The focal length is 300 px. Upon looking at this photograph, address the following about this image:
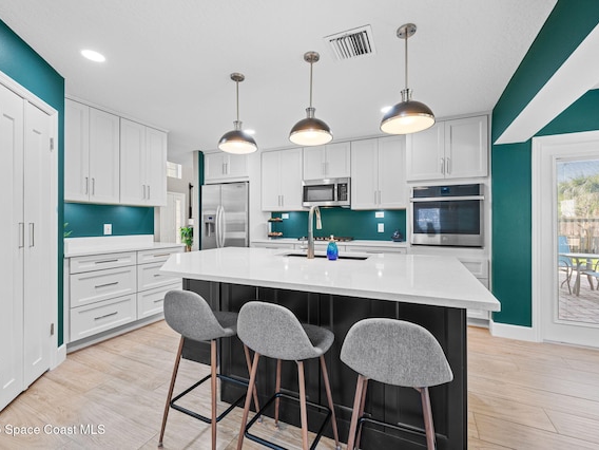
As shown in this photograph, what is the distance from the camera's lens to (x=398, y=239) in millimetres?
4238

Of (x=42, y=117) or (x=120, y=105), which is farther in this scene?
(x=120, y=105)

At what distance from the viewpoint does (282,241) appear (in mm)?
4680

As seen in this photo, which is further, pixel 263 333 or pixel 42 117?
pixel 42 117

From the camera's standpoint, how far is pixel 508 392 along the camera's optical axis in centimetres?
219

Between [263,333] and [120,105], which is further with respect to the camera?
[120,105]

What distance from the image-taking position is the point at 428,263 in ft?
7.02

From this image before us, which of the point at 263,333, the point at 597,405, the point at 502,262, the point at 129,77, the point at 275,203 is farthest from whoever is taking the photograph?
the point at 275,203

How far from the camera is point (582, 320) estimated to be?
9.86 feet

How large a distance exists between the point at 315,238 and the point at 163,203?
2.28 meters

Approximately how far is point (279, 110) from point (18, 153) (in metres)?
2.31

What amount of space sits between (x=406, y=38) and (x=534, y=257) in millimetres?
2587

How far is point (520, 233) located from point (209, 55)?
11.3ft

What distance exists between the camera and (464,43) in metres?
2.13

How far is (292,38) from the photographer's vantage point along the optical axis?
2.07m

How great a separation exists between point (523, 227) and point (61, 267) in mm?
4528

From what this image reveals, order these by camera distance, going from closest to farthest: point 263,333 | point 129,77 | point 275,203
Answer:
point 263,333
point 129,77
point 275,203

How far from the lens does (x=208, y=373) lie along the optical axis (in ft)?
8.12

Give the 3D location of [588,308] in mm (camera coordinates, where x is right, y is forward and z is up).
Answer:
(2898, 3000, -839)

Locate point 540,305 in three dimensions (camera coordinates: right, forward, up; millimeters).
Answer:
(2492, 3100, -835)

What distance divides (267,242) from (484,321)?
3.08m

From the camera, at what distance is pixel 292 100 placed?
3.13 m

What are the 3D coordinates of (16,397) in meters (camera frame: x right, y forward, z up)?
(-1.97, 2.08, -1.20)
